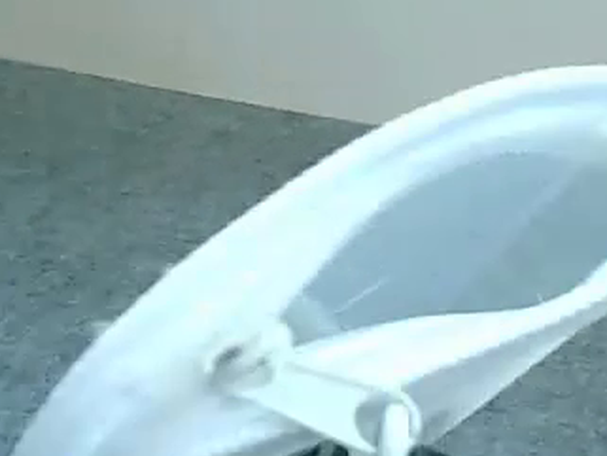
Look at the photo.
the spot at 220,383 depth (from camera)	0.125 m
depth at the spot at 358,42	0.532 m
the spot at 292,392 depth value	0.124 m
farther from viewpoint the spot at 72,315 vs the spot at 352,33	The spot at 352,33
the spot at 373,57 distance from viewpoint	0.533 m
